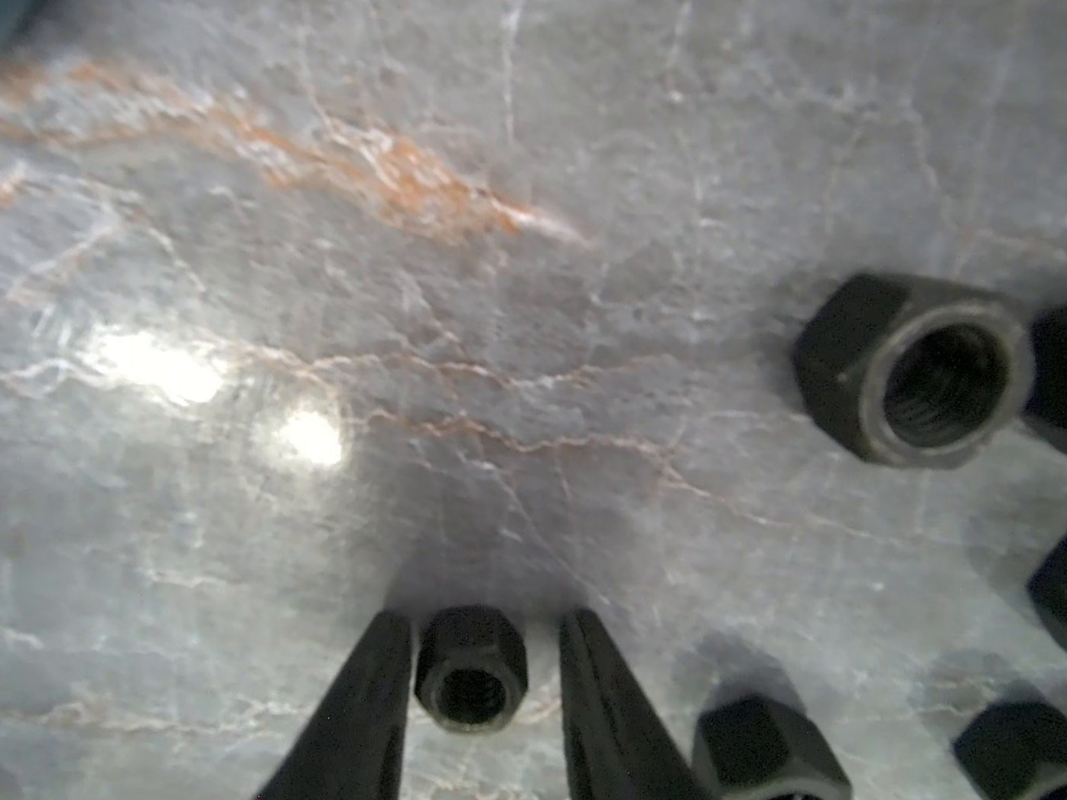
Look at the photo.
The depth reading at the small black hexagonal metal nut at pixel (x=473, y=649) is 87 millimeters.
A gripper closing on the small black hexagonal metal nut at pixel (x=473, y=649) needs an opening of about 19 millimeters.
